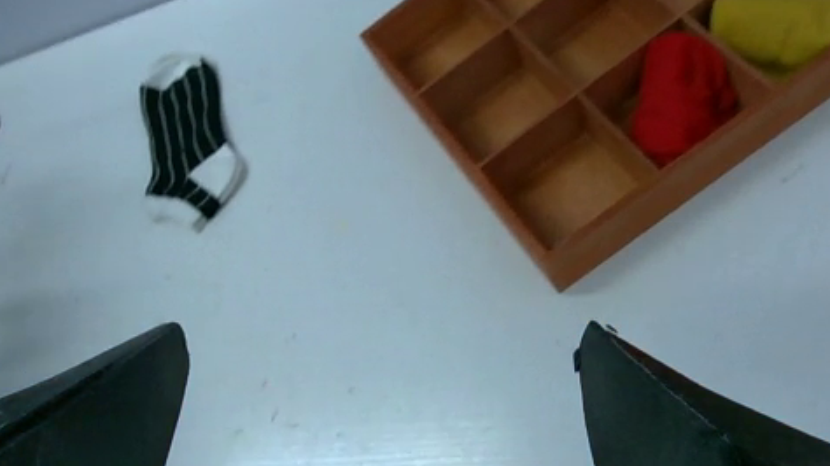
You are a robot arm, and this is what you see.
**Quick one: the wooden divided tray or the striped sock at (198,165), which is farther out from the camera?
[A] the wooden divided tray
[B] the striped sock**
[B] the striped sock

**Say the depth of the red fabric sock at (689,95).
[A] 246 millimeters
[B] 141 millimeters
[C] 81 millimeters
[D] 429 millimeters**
[D] 429 millimeters

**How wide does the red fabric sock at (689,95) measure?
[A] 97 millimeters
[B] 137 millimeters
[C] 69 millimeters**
[C] 69 millimeters

